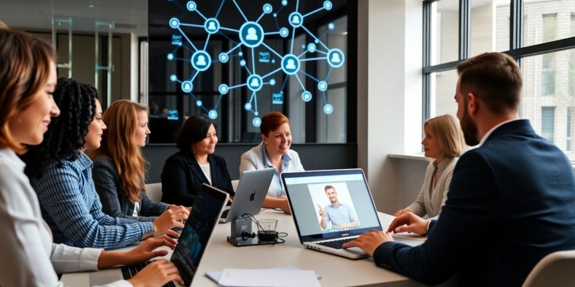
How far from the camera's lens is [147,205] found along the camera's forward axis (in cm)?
291

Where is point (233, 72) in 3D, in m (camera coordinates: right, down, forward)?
(-0.54, -0.71, 5.10)

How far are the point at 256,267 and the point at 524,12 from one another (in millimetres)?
3527

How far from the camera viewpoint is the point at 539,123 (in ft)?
13.5

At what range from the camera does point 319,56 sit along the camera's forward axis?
17.7 feet

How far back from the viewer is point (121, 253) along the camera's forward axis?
5.68ft

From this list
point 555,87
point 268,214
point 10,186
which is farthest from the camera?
point 555,87

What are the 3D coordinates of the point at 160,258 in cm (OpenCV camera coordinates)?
(-47, 43, 189)

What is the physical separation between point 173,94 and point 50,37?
1.46m

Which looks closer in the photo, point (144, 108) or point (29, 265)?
point (29, 265)

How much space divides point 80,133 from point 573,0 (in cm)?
356

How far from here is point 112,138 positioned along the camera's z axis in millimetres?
2650

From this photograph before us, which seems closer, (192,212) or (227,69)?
(192,212)

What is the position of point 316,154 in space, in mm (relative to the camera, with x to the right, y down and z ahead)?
(305, 116, 5410)

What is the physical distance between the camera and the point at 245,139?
5141mm

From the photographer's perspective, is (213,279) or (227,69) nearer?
(213,279)

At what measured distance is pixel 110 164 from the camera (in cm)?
254

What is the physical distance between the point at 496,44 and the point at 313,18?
72.0 inches

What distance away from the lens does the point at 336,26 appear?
5.47 meters

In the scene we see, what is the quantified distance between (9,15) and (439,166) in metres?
5.36

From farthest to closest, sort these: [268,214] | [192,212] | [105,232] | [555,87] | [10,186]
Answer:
[555,87] > [268,214] > [105,232] > [192,212] > [10,186]

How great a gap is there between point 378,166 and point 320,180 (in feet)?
11.0

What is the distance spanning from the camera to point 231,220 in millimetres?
2254
